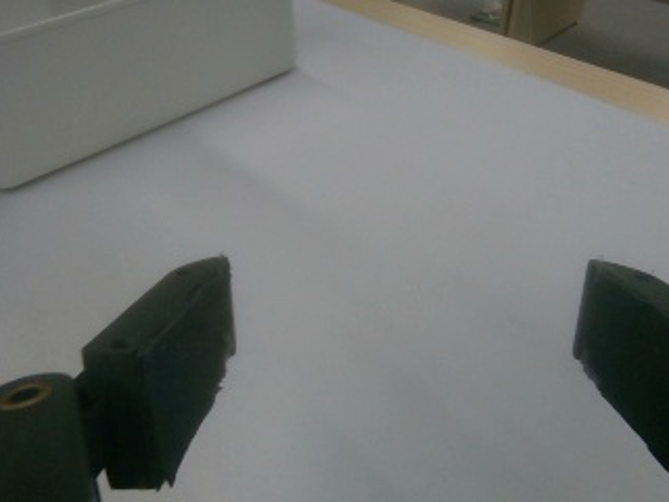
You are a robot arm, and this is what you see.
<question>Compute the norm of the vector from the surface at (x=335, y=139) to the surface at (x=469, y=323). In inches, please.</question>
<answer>7.1</answer>
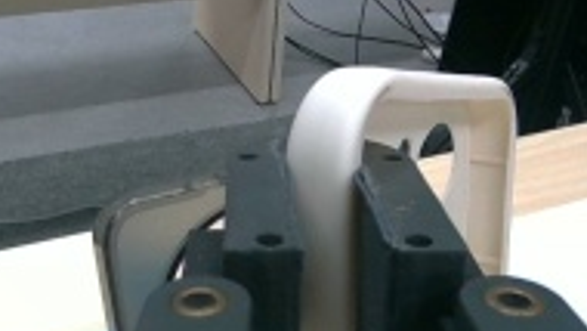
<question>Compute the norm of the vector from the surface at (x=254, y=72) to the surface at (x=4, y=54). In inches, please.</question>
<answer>31.5</answer>
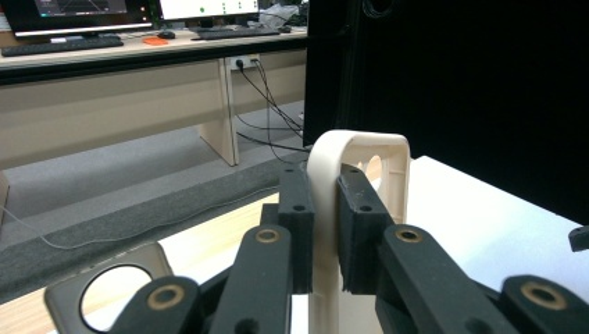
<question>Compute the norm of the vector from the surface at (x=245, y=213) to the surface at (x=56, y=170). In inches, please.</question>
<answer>77.0</answer>
